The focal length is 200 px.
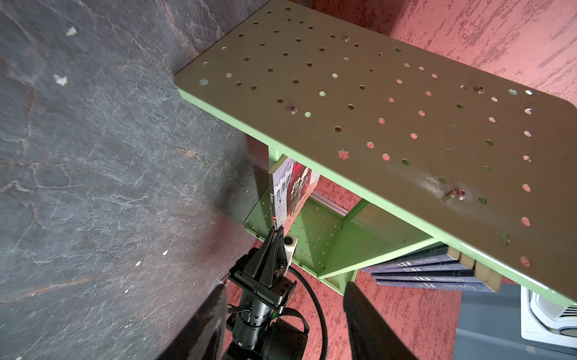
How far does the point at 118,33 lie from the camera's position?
14.7 centimetres

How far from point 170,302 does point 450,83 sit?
0.581m

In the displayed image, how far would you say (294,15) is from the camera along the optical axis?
26.0 centimetres

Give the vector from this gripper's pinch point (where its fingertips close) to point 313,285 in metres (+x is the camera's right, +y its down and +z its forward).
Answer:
(0.125, 0.402, 0.830)

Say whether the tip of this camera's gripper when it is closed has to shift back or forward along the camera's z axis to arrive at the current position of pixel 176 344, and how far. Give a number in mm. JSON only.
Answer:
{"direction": "back", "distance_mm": 31}

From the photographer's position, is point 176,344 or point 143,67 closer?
point 176,344

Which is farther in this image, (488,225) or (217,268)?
(217,268)

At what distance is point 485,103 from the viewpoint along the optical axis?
19.9 centimetres

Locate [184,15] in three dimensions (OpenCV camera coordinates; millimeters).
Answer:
(-92, -138, 183)

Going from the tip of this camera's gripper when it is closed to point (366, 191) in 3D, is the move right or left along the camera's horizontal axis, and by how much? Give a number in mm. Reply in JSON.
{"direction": "right", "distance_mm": 62}

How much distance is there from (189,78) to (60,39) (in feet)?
0.288

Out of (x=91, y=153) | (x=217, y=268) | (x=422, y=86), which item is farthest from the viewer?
(x=217, y=268)

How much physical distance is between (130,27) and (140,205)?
169 millimetres

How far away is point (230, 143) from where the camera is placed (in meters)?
0.353

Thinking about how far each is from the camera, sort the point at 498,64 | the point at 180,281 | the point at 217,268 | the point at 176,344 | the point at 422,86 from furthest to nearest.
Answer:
the point at 217,268 → the point at 180,281 → the point at 498,64 → the point at 422,86 → the point at 176,344

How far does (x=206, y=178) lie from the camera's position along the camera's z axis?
0.338m

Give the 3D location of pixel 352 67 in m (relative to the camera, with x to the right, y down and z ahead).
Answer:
(0.070, -0.112, 0.217)

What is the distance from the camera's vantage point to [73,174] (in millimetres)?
163

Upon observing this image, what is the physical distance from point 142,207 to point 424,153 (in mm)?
300

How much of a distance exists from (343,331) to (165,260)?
0.826m

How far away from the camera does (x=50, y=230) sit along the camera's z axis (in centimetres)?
16.5

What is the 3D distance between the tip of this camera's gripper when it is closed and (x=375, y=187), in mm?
101

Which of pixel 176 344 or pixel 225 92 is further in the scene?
pixel 225 92

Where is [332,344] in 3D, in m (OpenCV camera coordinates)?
(0.190, 0.637, 0.834)

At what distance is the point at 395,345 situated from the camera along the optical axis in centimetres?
6.1

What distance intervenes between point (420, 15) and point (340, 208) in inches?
31.32

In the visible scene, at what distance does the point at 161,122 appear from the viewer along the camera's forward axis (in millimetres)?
213
